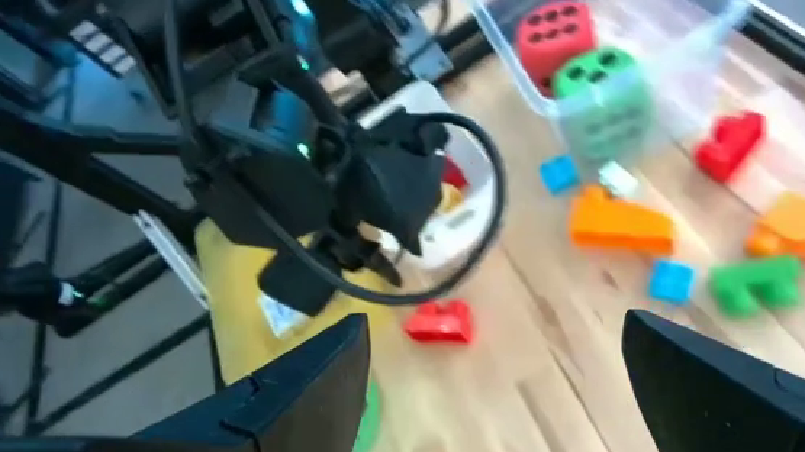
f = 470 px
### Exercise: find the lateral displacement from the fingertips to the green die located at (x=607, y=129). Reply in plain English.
The side offset from the fingertips to the green die located at (x=607, y=129) works out to 0.121 m right.

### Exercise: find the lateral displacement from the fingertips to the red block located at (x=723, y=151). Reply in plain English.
The side offset from the fingertips to the red block located at (x=723, y=151) works out to 0.232 m right.

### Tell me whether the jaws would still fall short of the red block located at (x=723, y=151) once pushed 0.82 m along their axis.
no

